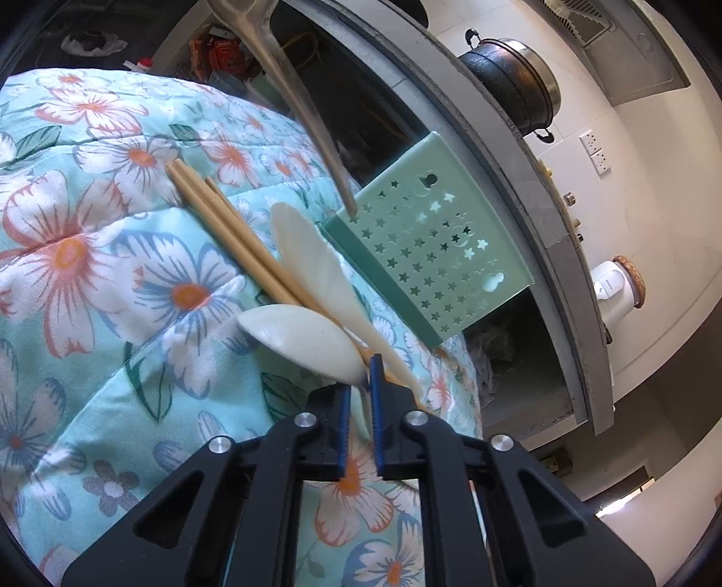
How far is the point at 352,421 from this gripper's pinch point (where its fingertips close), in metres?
0.032

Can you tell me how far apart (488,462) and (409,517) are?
0.104 meters

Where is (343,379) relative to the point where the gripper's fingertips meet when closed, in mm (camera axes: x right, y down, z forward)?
(-7, -5, -24)

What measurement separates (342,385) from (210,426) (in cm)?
5.3

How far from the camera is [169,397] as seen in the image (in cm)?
7.2

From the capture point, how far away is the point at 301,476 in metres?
0.065

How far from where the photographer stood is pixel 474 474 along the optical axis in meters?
0.063

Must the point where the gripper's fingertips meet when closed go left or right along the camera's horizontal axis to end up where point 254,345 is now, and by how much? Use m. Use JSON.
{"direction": "left", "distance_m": 0.048}

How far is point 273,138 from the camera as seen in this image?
264mm

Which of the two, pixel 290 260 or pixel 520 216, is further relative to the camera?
pixel 520 216

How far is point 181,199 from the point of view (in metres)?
0.120

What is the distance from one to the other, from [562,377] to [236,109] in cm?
84.1

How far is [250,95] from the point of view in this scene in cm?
57.9

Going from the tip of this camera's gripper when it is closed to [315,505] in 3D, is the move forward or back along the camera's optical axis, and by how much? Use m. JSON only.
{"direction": "back", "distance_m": 0.040}

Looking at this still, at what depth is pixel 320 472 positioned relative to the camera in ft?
0.217

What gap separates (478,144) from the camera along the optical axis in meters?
0.357

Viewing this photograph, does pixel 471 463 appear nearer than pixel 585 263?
Yes

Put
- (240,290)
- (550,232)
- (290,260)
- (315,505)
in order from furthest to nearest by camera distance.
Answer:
(550,232) → (290,260) → (240,290) → (315,505)

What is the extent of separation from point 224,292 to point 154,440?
0.075 m

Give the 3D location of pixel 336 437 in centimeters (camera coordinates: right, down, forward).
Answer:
(-0.6, 4.2, 7.6)

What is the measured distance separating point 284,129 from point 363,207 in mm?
183

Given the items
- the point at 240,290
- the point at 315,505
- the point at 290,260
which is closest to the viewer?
the point at 315,505

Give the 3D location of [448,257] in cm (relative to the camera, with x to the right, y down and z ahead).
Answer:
(8.9, -4.0, 26.1)

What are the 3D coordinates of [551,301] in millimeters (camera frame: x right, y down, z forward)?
(390, 7, 462)

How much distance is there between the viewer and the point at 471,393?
0.375 m

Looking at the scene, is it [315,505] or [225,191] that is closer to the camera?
[315,505]

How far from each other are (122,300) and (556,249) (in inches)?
21.09
